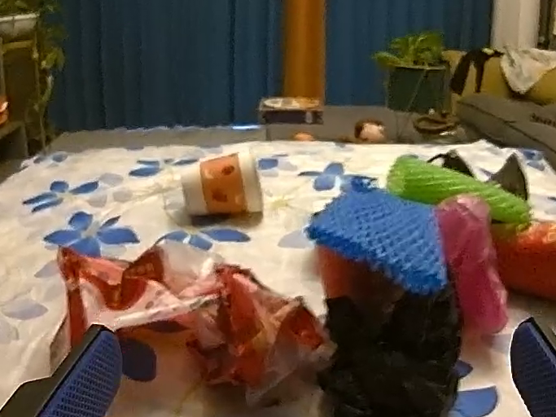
1. Suppose an object were set at the exact midpoint of the red paper cup seen at (547, 257) and the crumpled red wrapper. Would it show up right of the red paper cup seen at (547, 257) in the image?
[1] no
[2] yes
1
2. Tracing a straight line with your finger from the crumpled red wrapper toward the red paper cup seen at (547, 257), do you move right or left?
[1] left
[2] right
2
3. After a quarter turn clockwise of the image, which of the crumpled red wrapper or the white-and-orange cup seen at (221, 182) lies closer to the right edge?
[1] the white-and-orange cup
[2] the crumpled red wrapper
1
4. Suppose a depth sensor read the white-and-orange cup seen at (221, 182) as exactly as far away as the crumpled red wrapper, and the reading for the crumpled red wrapper was accurate. Was the reading for the white-and-orange cup seen at (221, 182) too high or too low?
[1] too high
[2] too low
2
5. Sharing only one half of the picture, left or right, which half would mostly show the black plastic bag seen at (395, 374)?
[1] right
[2] left
1
6. Sorting items by how far they are from the camera, farthest first, does the white-and-orange cup seen at (221, 182) come after the crumpled red wrapper?
[1] no
[2] yes
1
